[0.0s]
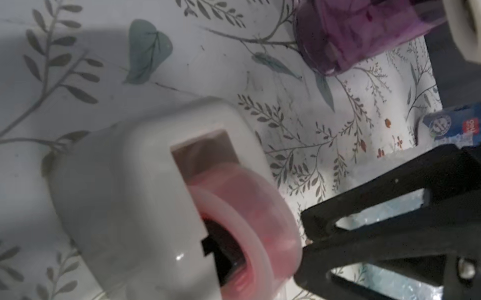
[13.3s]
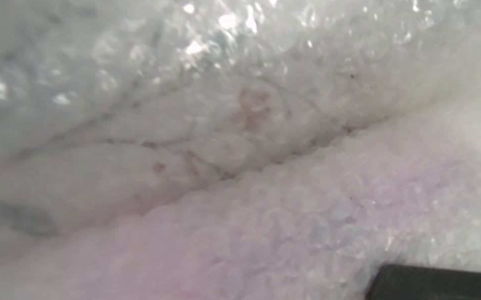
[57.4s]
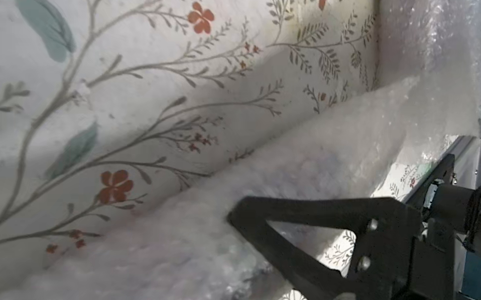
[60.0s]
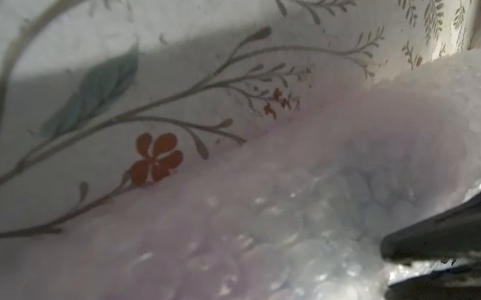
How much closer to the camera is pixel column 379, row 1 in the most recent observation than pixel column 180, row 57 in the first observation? 2.9 cm
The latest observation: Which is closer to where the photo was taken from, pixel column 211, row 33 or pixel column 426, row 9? pixel column 211, row 33
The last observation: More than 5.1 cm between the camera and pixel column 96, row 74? yes
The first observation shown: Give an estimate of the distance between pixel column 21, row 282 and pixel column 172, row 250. about 5.3 cm
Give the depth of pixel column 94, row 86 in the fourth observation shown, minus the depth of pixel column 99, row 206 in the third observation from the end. -2.1 cm
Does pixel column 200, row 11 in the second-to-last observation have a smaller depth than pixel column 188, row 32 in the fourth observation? no
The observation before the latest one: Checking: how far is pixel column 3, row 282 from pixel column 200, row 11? about 13.9 cm
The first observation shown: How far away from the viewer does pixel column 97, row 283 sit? about 13.3 cm
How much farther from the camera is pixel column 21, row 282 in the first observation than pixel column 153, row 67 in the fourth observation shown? 2.4 cm
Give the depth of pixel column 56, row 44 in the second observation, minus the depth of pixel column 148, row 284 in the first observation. -2.1 cm
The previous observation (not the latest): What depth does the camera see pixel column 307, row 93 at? about 24.9 cm
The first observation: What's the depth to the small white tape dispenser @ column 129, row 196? about 10.2 cm
